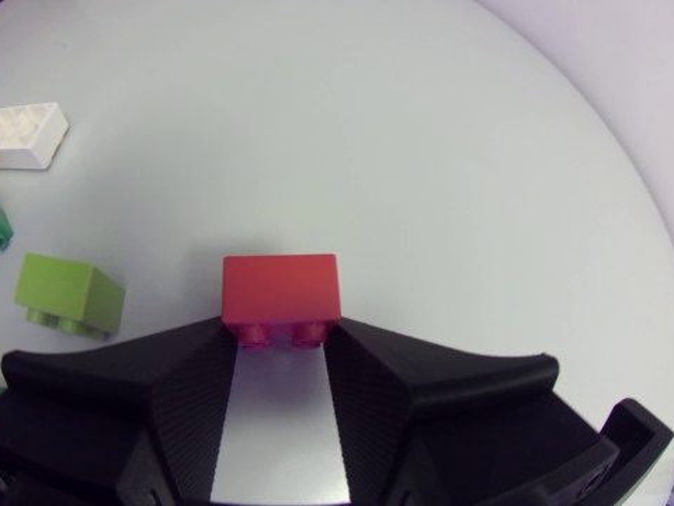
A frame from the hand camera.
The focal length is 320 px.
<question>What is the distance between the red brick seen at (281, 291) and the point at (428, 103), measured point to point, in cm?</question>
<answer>17.3 cm</answer>
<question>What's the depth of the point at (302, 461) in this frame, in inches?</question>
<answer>4.0 in</answer>
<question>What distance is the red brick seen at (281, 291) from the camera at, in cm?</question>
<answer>9.0 cm</answer>
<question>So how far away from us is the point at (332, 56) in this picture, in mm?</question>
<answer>190 mm</answer>
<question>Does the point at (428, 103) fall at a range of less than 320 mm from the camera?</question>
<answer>yes</answer>
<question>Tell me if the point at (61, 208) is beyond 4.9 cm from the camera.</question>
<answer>yes</answer>
